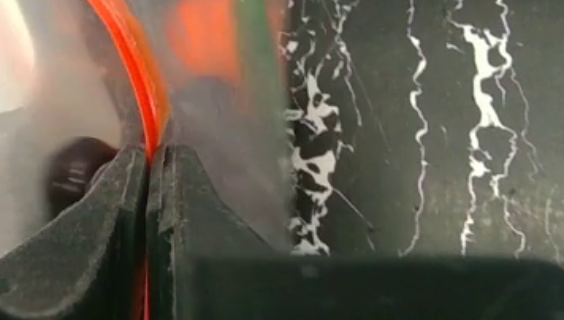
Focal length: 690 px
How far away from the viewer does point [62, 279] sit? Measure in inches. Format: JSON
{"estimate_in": 3.0}
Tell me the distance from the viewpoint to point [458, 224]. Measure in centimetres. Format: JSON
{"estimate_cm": 39.5}
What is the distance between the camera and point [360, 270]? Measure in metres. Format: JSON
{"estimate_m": 0.035}
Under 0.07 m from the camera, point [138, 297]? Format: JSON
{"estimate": false}
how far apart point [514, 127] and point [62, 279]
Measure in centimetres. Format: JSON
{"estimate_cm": 35.4}
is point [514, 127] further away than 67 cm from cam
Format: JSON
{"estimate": false}
